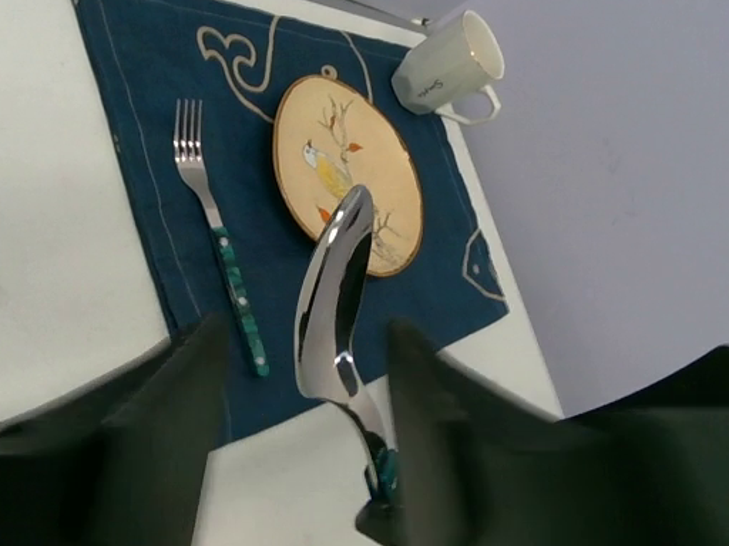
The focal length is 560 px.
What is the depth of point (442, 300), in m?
0.602
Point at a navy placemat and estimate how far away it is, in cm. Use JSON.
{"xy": [147, 84], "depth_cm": 41.6}
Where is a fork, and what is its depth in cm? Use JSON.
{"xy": [238, 295], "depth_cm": 40.8}
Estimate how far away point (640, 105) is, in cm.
67.1
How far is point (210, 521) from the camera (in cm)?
35.3
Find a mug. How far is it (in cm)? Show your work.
Position in the image: (452, 66)
Endpoints: (406, 108), (500, 52)
Apparent size = sqrt((500 - 406)^2 + (108 - 52)^2) = 109 px
Physical size ≈ 12.3 cm
Distance = focal length * physical size / apparent size = 560 * 12.3 / 109 = 63.2 cm
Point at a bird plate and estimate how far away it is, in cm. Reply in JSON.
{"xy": [345, 169], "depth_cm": 54.0}
